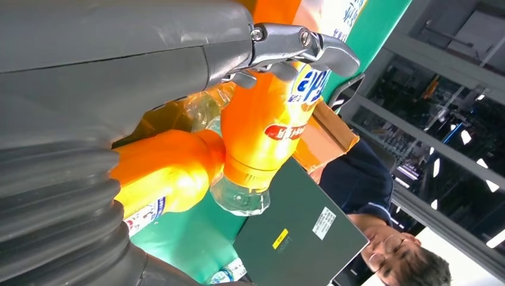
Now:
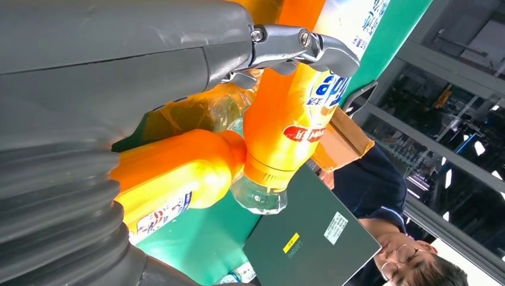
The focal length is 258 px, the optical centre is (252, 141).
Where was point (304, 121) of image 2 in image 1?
[285, 119]
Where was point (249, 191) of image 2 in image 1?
[230, 192]
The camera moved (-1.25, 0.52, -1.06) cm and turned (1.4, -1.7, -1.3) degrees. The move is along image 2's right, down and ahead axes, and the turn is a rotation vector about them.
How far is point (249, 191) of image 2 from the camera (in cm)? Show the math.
Match in image 1: (230, 192)
Lens distortion: small
Corrected for the turn = (230, 192) rotated by (-1.4, 1.7, 1.3) degrees = (236, 198)
Shift in x = 236 - 249 = -13 px
Pixels from centre = 236 - 252 = -16 px
Depth = (focal length * move right - pixels from centre * move ahead) / shift = (258 * (-1.25) - (-16) * (-1.06)) / (-13) = (-322.5 - 16.96) / (-13) = -339.46 / (-13) = 26.1 cm
